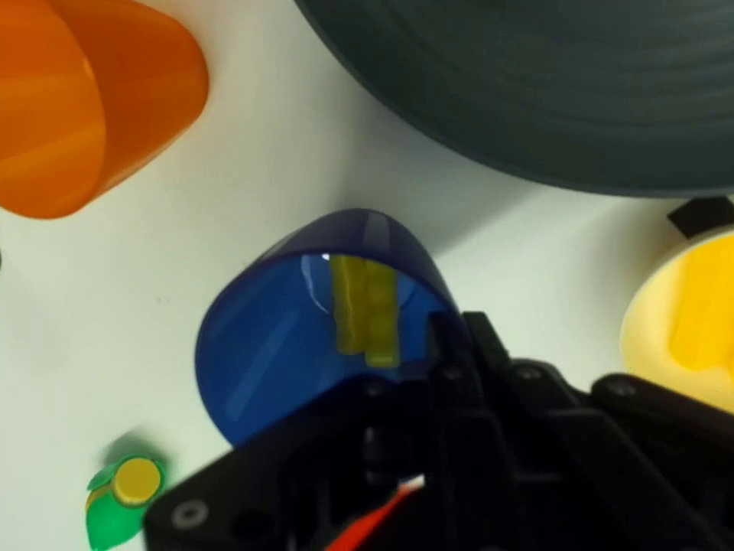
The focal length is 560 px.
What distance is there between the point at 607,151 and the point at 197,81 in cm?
15.5

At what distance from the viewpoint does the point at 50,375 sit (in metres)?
0.351

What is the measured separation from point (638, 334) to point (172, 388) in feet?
0.805

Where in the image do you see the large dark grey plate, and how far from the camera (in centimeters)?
(586,100), 18.6 centimeters

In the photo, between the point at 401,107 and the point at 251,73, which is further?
the point at 251,73

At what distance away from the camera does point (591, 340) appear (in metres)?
0.236

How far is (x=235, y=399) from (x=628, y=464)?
11.1 centimetres

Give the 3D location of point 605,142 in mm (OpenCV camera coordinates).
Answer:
(76, -42, 181)

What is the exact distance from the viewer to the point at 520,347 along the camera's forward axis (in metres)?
0.247

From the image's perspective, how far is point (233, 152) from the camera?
9.69 inches

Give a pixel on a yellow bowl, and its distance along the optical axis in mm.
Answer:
[715,343], 201 mm

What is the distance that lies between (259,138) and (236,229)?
46 millimetres

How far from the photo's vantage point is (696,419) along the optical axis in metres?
0.110

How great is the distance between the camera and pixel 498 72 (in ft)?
0.623

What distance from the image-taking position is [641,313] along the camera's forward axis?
0.656 feet

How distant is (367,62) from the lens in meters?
0.181

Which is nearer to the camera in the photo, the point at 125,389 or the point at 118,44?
the point at 118,44

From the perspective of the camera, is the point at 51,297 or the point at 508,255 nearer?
the point at 508,255

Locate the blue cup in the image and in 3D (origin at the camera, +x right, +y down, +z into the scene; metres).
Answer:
[256, 351], at (-0.036, 0.025, 0.183)

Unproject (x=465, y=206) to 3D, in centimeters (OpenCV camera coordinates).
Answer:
(3.9, -2.8, 22.7)
